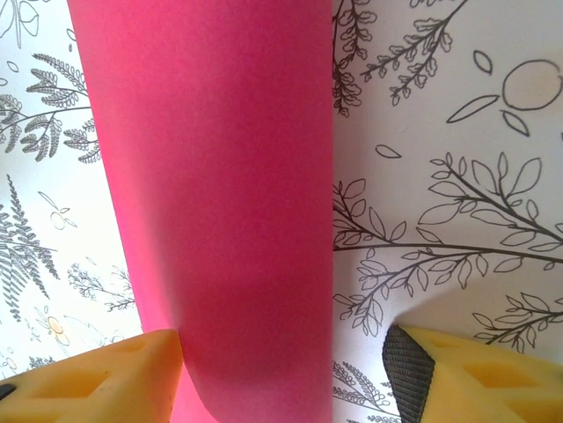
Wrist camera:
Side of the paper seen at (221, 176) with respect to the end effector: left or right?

left

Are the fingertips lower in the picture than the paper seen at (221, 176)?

yes

